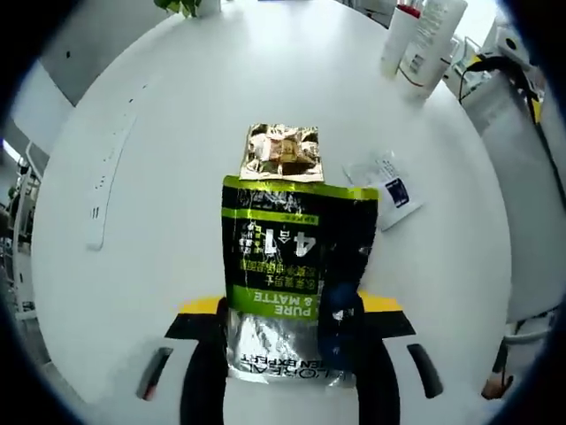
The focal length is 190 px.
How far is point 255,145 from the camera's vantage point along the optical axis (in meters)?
0.157

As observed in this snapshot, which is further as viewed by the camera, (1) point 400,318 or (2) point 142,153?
(2) point 142,153

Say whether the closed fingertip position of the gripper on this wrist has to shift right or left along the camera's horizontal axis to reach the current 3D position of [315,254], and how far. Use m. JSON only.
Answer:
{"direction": "right", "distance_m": 0.021}

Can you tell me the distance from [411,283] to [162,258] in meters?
0.212

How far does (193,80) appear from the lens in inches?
7.68

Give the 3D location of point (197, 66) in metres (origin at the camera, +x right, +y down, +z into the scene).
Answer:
(-0.143, -0.234, 0.208)

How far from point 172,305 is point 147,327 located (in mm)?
46

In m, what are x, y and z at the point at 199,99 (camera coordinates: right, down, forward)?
(-0.106, -0.137, 0.180)

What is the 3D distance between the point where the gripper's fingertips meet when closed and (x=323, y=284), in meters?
0.029

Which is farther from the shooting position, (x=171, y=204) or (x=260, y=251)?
(x=171, y=204)

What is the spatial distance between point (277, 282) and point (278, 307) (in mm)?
17

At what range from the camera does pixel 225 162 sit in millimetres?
153

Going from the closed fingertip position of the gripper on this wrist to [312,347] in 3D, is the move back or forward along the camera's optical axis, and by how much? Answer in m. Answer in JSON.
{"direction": "back", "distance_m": 0.022}

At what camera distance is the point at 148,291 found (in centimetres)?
12.0

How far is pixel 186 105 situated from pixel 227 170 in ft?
0.401

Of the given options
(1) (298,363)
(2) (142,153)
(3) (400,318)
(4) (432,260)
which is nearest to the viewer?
(3) (400,318)

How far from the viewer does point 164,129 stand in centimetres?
16.8

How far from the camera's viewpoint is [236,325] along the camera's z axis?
106 mm

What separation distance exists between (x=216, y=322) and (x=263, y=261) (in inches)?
2.00

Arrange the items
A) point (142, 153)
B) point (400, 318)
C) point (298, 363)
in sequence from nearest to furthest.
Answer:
point (400, 318) < point (298, 363) < point (142, 153)

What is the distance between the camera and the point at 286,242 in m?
0.120

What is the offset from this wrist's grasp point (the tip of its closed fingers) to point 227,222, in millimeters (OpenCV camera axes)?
(-38, -43, 1)

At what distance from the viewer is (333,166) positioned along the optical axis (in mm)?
152

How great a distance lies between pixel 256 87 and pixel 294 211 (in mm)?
162

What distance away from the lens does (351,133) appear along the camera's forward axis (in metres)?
0.163

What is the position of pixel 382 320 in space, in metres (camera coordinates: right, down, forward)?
(0.047, 0.054, 0.072)
